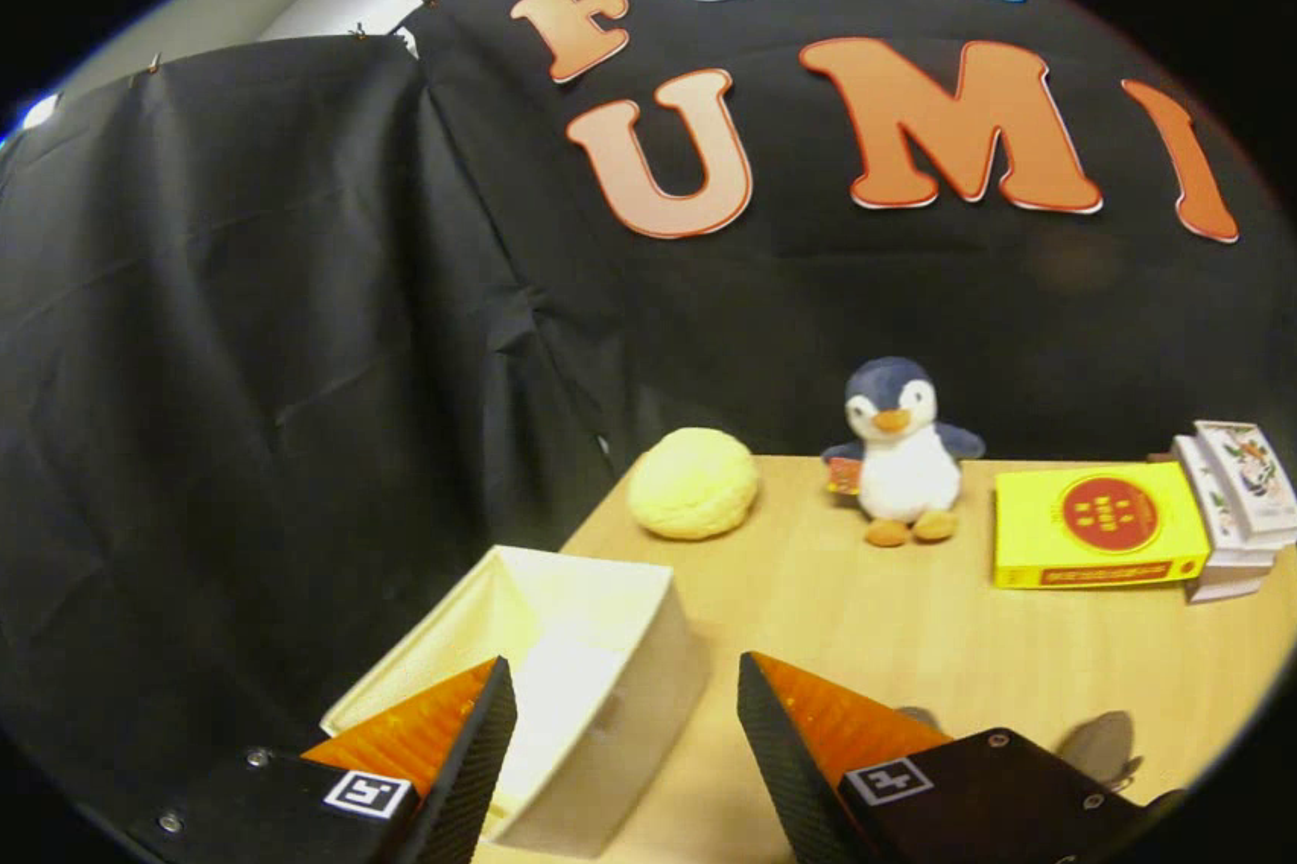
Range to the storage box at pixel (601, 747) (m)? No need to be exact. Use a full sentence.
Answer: The storage box at pixel (601, 747) lies at roughly 0.28 metres from the camera.
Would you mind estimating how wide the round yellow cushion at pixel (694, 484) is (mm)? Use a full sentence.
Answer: The true width of the round yellow cushion at pixel (694, 484) is 180 millimetres.
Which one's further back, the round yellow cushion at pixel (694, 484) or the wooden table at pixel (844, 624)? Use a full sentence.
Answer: Seen from the camera, of the round yellow cushion at pixel (694, 484) and the wooden table at pixel (844, 624) the further one is the round yellow cushion.
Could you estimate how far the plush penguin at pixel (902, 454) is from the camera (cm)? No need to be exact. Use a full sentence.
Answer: The plush penguin at pixel (902, 454) lies at roughly 49 centimetres from the camera.
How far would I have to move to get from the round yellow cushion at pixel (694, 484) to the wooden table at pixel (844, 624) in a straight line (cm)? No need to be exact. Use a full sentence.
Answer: The estimated distance from the wooden table at pixel (844, 624) to the round yellow cushion at pixel (694, 484) is 26 centimetres.
